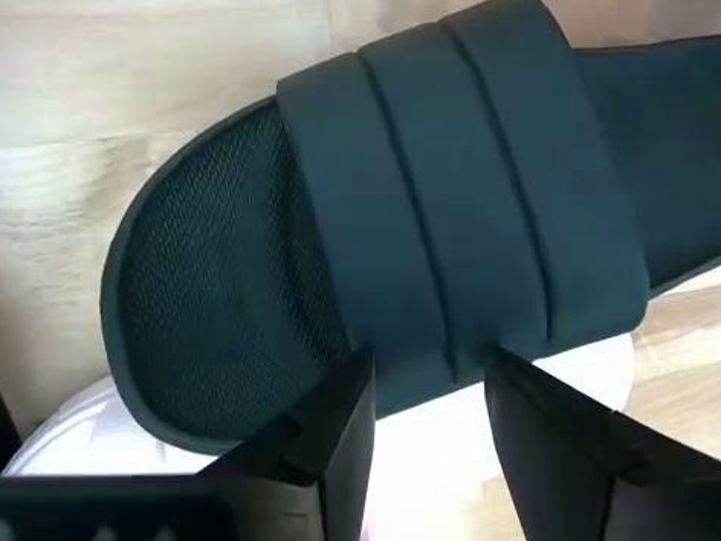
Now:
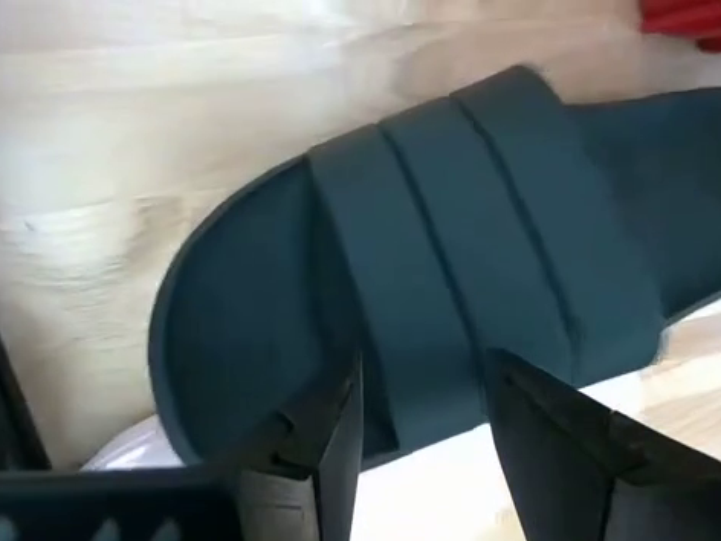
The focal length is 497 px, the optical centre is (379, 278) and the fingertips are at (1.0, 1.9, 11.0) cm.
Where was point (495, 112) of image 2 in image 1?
[488, 41]
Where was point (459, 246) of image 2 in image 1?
[435, 189]
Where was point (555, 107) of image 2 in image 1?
[556, 38]
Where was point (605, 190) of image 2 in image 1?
[601, 139]
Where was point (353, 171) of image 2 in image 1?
[324, 103]
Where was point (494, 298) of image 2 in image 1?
[470, 248]
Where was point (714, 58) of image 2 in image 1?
out of view
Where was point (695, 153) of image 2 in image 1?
[706, 103]
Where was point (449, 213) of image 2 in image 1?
[427, 150]
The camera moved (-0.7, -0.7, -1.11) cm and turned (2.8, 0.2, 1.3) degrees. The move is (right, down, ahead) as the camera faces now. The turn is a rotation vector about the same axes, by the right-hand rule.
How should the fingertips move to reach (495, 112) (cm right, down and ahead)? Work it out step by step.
Match in image 1: (488, 41)
Lens distortion: small
Without the rotation = (488, 41) rotated by (-2.8, -0.2, -1.3) degrees = (479, 68)
Shift in y = 68 − 112 = -44 px
Pixels from centre = 68 − 278 = -210 px
Depth = (focal length × move down − pixels from centre × move ahead) ÷ shift = (497 × (-0.7) − (-210) × (-1.11)) ÷ (-44) = (-347.9 − 233.1) ÷ (-44) = -581 ÷ (-44) = 13.2 cm
Right of the camera = (x − centre x) × depth ÷ focal length = (495 − 379) × 13.2 ÷ 497 = 3.1 cm
Down from the camera = (y − centre y) × depth ÷ focal length = (112 − 278) × 13.2 ÷ 497 = -4.4 cm
Offset = (right, down, depth) − fingertips = (3.1, -4.4, 13.2) − (1.0, 1.9, 11.0) = (2.1, -6.3, 2.2) cm
Between the fingers? no
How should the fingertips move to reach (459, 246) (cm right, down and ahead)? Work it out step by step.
Match in image 1: (435, 189)
Lens distortion: small
Without the rotation = (435, 189) rotated by (-2.8, -0.2, -1.3) degrees = (431, 213)
Shift in y = 213 − 246 = -33 px
Pixels from centre = 213 − 278 = -65 px
Depth = (focal length × move down − pixels from centre × move ahead) ÷ shift = (497 × (-0.7) − (-65) × (-1.11)) ÷ (-33) = (-347.9 − 72.15) ÷ (-33) = -420.05 ÷ (-33) = 12.7 cm
Right of the camera = (x − centre x) × depth ÷ focal length = (459 − 379) × 12.7 ÷ 497 = 2.0 cm
Down from the camera = (y − centre y) × depth ÷ focal length = (246 − 278) × 12.7 ÷ 497 = -0.8 cm
Offset = (right, down, depth) − fingertips = (2.0, -0.8, 12.7) − (1.0, 1.9, 11.0) = (1.0, -2.7, 1.7) cm
Between the fingers? no
